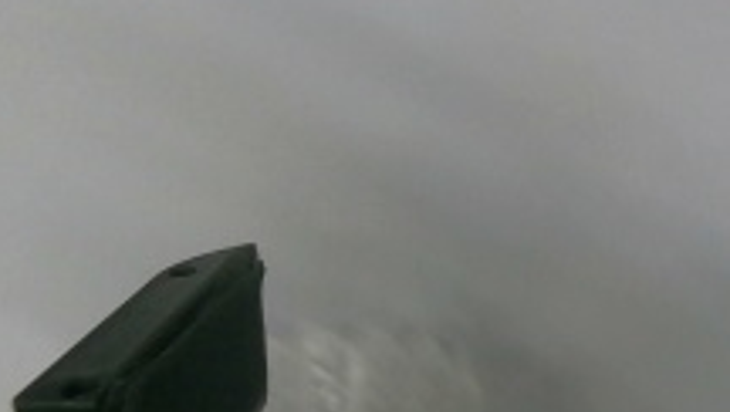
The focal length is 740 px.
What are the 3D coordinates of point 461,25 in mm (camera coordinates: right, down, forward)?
(26, -47, 192)

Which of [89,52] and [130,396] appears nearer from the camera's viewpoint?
[130,396]

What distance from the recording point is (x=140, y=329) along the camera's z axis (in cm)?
7.6

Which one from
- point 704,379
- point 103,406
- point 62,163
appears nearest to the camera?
point 103,406

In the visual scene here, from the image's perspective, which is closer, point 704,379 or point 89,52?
point 704,379

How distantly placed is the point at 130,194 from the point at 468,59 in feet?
0.286

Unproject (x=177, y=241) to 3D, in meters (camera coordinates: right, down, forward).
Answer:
(-0.041, 0.008, 0.172)

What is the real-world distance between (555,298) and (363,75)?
7.3cm

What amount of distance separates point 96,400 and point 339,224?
0.362 feet

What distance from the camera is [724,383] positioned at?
0.518 feet

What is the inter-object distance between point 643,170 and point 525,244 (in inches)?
1.47

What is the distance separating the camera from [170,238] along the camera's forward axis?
0.172 meters

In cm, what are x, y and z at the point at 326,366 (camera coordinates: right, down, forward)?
(-0.8, 3.5, 16.1)

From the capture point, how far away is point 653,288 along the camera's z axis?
0.166 metres

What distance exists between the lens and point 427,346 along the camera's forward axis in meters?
0.163

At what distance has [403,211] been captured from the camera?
17.4cm

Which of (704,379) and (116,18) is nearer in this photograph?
(704,379)

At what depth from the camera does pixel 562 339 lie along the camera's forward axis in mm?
162

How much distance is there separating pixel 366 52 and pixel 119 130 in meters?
0.061

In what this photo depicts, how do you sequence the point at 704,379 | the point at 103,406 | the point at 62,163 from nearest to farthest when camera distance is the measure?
the point at 103,406 → the point at 704,379 → the point at 62,163

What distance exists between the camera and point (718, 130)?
7.13 inches

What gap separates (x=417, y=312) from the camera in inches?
6.51

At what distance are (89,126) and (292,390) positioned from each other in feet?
0.254
